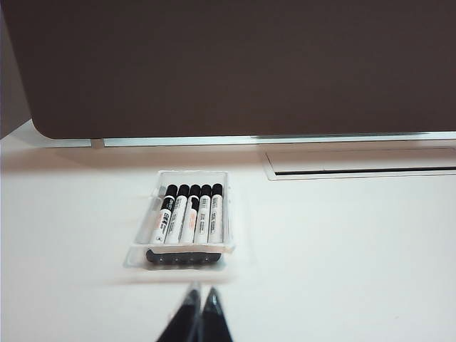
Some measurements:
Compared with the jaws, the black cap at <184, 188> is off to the left.
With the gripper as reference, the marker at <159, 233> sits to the left.
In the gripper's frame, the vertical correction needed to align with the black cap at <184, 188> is 16.0 cm down.
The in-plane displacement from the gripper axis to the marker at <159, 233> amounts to 7.6 cm left and 15.5 cm down.
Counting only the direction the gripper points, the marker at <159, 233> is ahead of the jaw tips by 21.6 cm.
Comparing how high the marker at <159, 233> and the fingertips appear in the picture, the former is higher.
